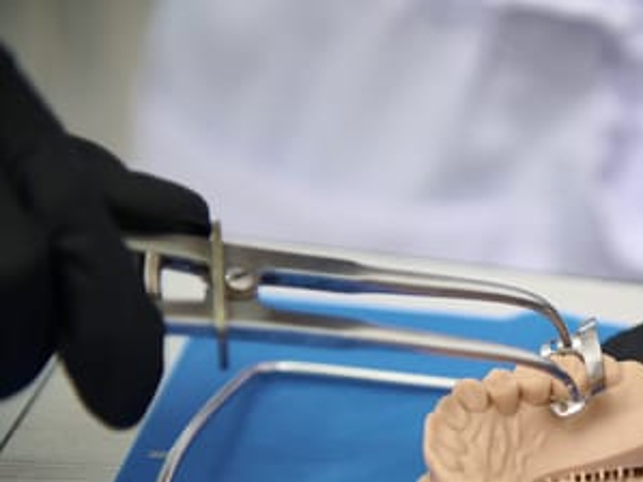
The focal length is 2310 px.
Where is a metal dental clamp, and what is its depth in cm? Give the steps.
Pixel: (343, 276)
Edge pixels: (145, 267), (601, 353)
Span in pixels = sqrt((601 - 145)^2 + (353 - 267)^2) = 464 px
True span: about 11.0 cm
Depth = focal length * true span / span in pixels = 2310 * 11.0 / 464 = 54.8 cm
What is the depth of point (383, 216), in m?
0.687
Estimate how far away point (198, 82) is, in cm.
69.9
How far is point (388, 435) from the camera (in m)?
0.621
